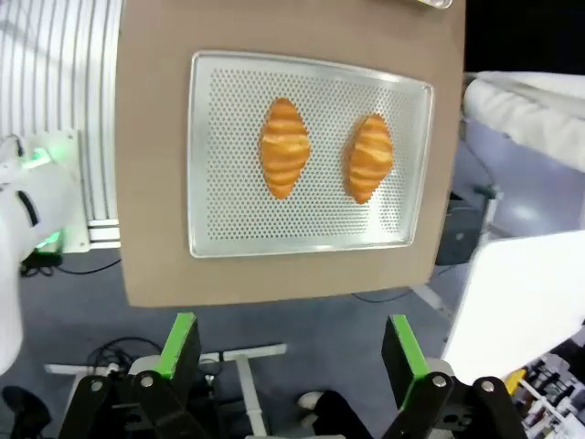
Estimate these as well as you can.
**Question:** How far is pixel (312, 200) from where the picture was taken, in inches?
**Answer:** It's about 21.2 in away.

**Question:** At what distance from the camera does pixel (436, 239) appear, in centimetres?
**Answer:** It's roughly 64.8 cm from the lens.

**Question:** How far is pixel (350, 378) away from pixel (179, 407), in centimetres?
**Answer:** ~220.6 cm

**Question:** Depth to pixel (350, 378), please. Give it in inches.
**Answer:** It's about 79.8 in away.

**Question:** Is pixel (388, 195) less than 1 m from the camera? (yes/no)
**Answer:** yes

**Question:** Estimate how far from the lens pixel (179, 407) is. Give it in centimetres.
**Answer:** Estimated at 8.2 cm.

